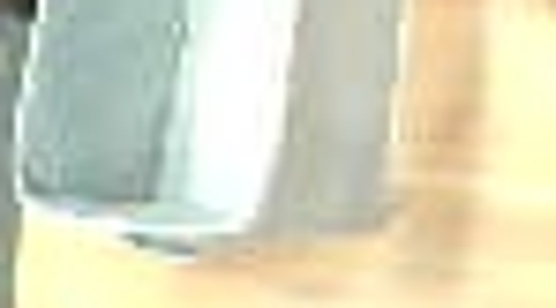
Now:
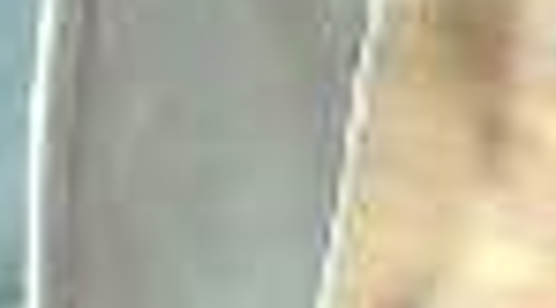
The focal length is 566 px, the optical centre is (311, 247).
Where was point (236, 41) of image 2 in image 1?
out of view
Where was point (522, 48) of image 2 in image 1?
out of view
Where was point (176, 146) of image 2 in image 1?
out of view
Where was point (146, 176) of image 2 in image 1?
out of view
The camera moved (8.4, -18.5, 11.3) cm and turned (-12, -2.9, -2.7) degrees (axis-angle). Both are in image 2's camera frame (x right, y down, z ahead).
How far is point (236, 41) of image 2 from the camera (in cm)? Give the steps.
Same point in image 1: out of view, so can't triangulate
Estimated depth ≈ 17.3 cm
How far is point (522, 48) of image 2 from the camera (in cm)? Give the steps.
Same point in image 1: out of view, so can't triangulate
Estimated depth ≈ 21.2 cm
